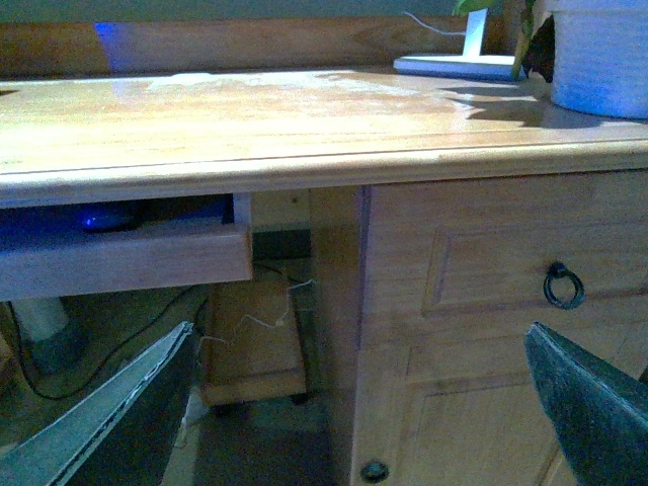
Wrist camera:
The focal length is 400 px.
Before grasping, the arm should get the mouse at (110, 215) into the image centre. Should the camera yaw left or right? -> Left.
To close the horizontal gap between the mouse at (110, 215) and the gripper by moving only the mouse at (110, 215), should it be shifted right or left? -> Right.
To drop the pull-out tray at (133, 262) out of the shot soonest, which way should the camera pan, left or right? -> Right.
